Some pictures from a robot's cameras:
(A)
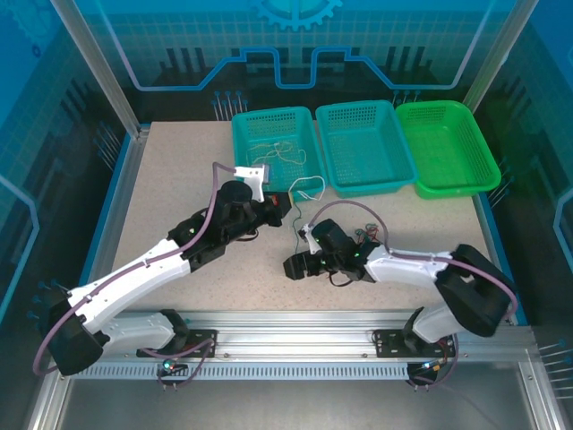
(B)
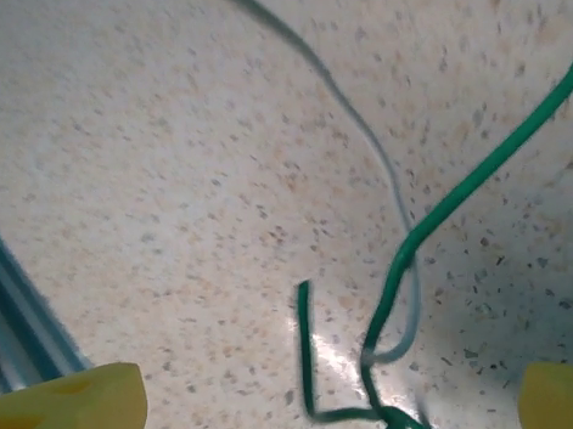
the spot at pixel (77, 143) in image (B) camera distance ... 10.3 inches
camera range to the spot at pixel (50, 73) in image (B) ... 11.3 inches
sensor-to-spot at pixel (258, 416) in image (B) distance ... 6.9 inches
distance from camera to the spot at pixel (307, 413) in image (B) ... 6.4 inches
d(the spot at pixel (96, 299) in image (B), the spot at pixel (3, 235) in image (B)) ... 4.0 inches
